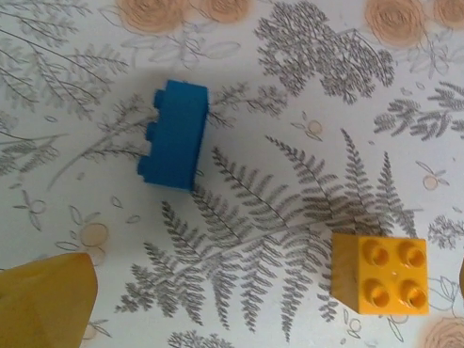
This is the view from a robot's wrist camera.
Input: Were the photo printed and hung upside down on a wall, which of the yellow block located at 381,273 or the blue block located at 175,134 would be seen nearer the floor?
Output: The blue block
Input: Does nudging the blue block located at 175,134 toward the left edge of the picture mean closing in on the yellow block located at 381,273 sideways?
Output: No
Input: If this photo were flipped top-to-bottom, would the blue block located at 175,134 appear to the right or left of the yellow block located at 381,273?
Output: Left
